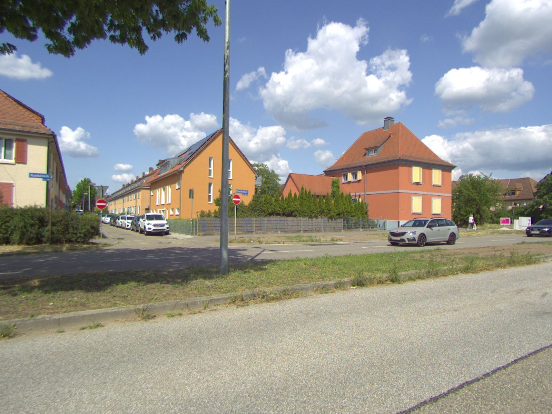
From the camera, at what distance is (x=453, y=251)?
1201cm

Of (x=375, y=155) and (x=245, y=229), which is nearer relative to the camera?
(x=245, y=229)

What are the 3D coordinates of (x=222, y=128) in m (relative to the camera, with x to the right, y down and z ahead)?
(-1.20, -1.68, 7.54)

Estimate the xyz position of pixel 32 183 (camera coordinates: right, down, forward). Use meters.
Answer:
(-15.32, -1.41, 20.69)

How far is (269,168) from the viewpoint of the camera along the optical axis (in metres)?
61.7

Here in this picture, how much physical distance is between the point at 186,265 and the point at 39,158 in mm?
18109

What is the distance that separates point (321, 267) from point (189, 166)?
32.0 metres

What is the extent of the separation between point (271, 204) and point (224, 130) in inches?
744

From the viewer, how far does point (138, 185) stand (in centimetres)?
5941

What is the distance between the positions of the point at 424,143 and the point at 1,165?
119ft

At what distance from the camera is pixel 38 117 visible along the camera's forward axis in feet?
78.2

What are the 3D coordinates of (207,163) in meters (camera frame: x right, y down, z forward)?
(-7.91, -4.89, 38.93)

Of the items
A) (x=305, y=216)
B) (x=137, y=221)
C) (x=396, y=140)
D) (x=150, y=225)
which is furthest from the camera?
(x=396, y=140)

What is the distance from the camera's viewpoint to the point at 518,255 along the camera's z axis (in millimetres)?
10724

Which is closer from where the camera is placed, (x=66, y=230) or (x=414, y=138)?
(x=66, y=230)

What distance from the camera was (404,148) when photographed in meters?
33.4

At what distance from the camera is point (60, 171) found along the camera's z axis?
40841mm

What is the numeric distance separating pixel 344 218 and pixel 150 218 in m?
16.6

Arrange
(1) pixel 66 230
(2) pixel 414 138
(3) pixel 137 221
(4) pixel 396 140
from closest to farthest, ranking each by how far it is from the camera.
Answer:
(1) pixel 66 230
(3) pixel 137 221
(4) pixel 396 140
(2) pixel 414 138

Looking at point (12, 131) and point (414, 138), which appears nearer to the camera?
point (12, 131)

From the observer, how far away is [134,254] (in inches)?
476

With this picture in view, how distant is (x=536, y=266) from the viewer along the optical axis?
31.9ft

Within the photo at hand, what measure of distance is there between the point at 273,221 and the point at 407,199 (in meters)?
14.0
